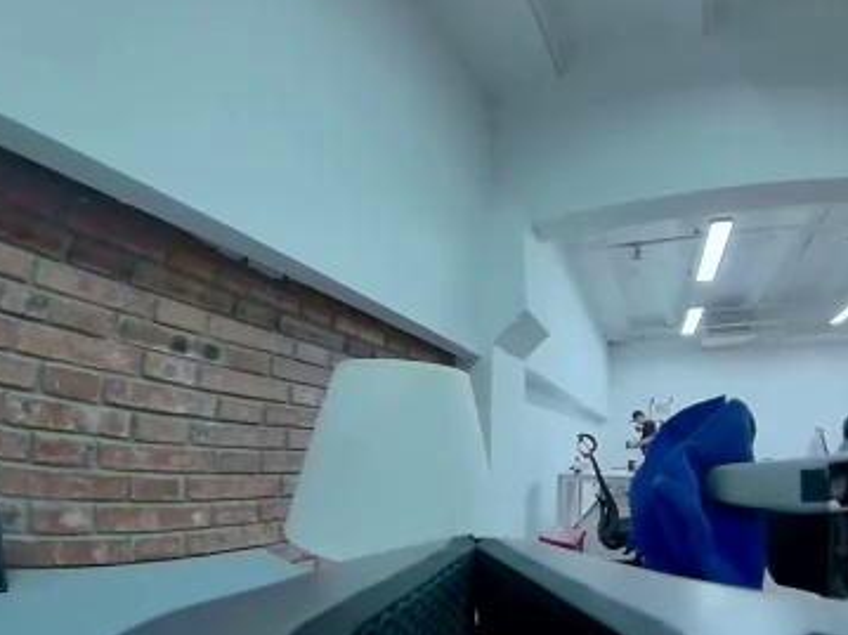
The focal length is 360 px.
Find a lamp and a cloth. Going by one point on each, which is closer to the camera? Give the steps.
Lamp: at (386, 463), depth ≈ 28.1 cm
Cloth: at (693, 492), depth ≈ 19.1 cm
Comparison: 19.1 < 28.1
Closer to the camera: cloth
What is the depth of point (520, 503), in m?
1.798
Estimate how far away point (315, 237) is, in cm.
82.5
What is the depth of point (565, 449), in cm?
377.9
